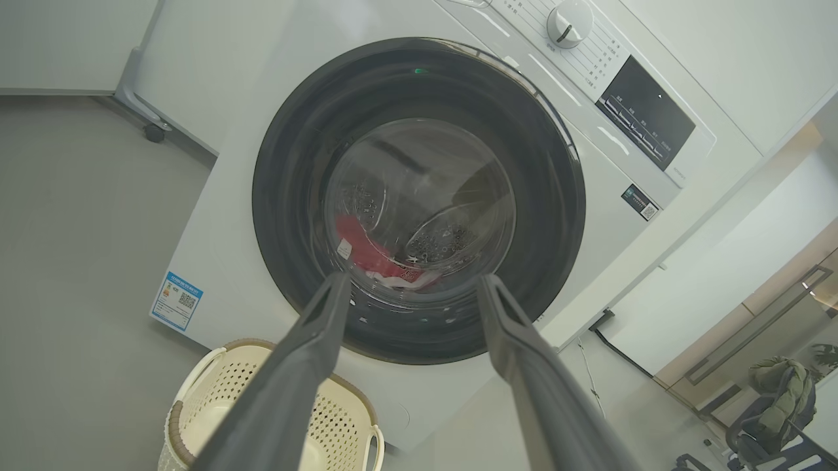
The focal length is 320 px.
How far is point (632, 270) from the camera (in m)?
1.032
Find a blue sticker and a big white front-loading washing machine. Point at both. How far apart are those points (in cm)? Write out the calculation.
Blue sticker: at (175, 305), depth ≈ 48.9 cm
Big white front-loading washing machine: at (455, 133), depth ≈ 40.5 cm
Gap across the image ≈ 48.9 cm
Depth gap = 48.9 - 40.5 = 8.4 cm
Distance = √(gap across the image² + depth gap²) = √(48.9² + 8.4²) = 49.6 cm
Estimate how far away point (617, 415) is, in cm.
152.4
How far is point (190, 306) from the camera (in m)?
0.488
